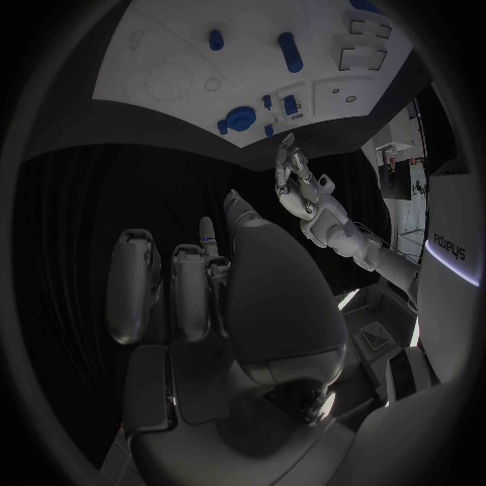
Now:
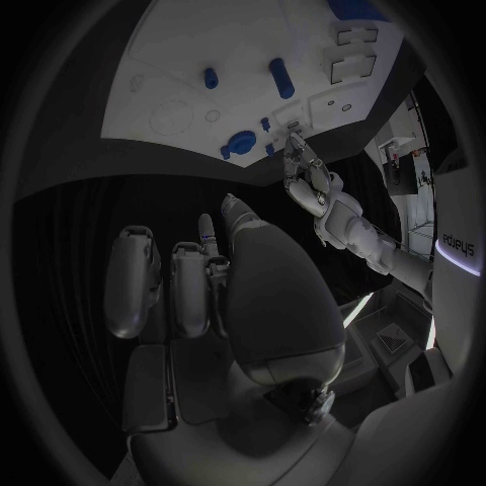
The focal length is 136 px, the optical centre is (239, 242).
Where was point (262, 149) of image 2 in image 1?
[261, 129]
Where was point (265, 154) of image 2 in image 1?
[264, 135]
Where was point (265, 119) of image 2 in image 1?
[267, 97]
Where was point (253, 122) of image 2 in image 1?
[255, 97]
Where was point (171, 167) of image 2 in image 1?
[164, 138]
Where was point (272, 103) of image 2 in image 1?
[277, 81]
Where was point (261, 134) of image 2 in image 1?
[262, 112]
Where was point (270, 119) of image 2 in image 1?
[273, 98]
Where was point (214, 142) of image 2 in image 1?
[211, 114]
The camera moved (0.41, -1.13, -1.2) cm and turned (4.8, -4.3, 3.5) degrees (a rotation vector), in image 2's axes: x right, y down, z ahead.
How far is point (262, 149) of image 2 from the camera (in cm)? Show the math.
Same point in image 1: (261, 129)
Lens distortion: too large to triangulate
Estimated depth ≈ 34.6 cm
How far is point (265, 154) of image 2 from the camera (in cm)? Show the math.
Same point in image 1: (264, 135)
Lens distortion: too large to triangulate
Estimated depth ≈ 38.3 cm
